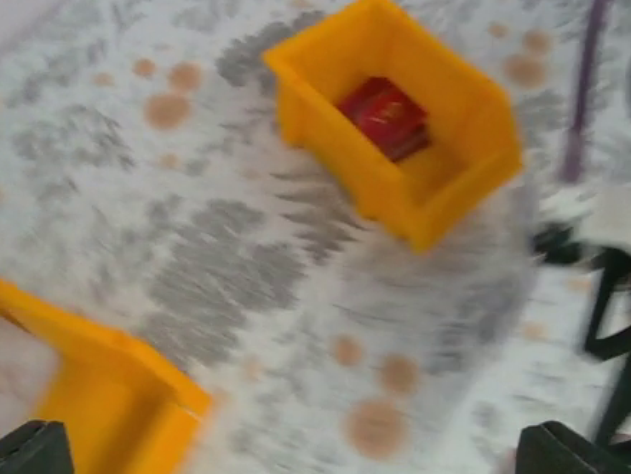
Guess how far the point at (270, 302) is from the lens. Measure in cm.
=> 44.7 centimeters
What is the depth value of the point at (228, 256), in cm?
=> 46.1 centimeters
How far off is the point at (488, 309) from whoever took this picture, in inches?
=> 18.1 inches
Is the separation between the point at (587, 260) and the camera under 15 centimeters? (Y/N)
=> N
